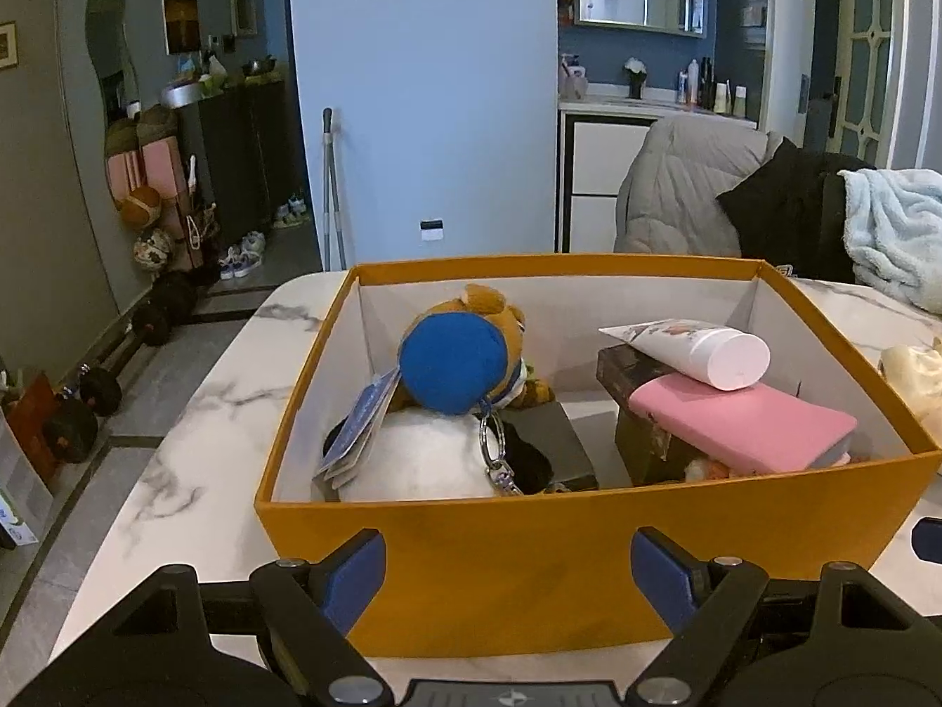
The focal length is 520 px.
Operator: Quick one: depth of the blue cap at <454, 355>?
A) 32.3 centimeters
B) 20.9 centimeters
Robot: B
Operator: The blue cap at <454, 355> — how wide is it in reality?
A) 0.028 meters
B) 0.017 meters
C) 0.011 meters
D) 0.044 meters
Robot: D
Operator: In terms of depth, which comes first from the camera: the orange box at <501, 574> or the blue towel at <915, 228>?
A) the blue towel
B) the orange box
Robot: B
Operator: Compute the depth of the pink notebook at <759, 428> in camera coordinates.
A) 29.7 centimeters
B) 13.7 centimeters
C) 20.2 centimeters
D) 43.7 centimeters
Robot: C
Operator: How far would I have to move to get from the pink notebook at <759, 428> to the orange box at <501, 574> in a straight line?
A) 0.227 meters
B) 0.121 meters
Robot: B
